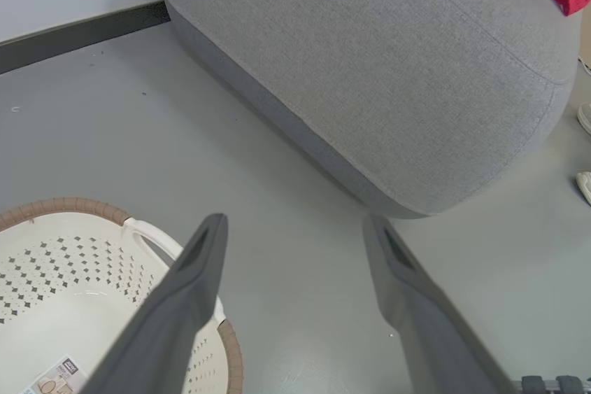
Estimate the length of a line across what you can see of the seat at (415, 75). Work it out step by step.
Actual size ~ 48.7 cm
Opposite edges: (217, 75), (575, 75)
Size in pixels = 575 - 217 = 358 px
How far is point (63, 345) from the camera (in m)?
0.323
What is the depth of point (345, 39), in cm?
37.3
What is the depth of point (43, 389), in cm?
30.0
